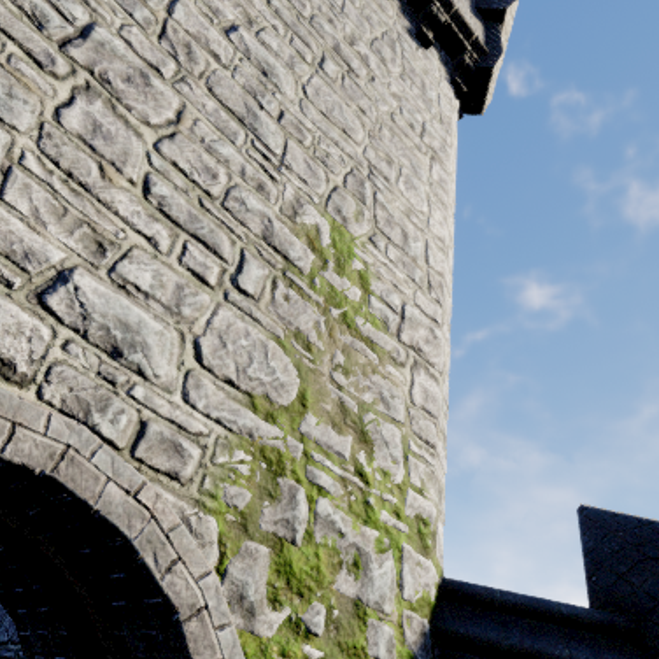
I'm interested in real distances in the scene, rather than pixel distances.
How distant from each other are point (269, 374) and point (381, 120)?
14.4 feet

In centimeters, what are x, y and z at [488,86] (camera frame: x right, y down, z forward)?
(276, -431, 1050)

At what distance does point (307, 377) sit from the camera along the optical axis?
4.15 m

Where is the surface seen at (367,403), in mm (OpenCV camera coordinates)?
(283, 609, 4580)

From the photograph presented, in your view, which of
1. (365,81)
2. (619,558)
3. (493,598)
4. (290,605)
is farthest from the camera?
(365,81)

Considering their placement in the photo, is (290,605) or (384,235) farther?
(384,235)

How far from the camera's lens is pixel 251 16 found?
222 inches

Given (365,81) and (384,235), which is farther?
(365,81)

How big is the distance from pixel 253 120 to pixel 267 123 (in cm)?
18

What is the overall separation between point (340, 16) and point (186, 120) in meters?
4.10

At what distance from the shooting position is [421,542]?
441cm

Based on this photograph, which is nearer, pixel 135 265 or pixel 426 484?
pixel 135 265

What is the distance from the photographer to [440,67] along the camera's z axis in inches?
382

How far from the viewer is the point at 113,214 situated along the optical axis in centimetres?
337

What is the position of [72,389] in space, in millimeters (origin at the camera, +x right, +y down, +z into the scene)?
(-1322, 312, 2741)

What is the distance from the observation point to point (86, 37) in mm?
3792

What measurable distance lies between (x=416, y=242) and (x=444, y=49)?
219 inches

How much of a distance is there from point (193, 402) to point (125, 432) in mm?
504

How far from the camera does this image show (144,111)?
3.94m

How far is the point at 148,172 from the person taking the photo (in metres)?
3.74

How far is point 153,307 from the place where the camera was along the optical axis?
10.9ft

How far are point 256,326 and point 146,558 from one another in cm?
181

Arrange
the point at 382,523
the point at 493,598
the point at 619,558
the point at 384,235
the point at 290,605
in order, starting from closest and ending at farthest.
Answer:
the point at 290,605 < the point at 382,523 < the point at 493,598 < the point at 619,558 < the point at 384,235
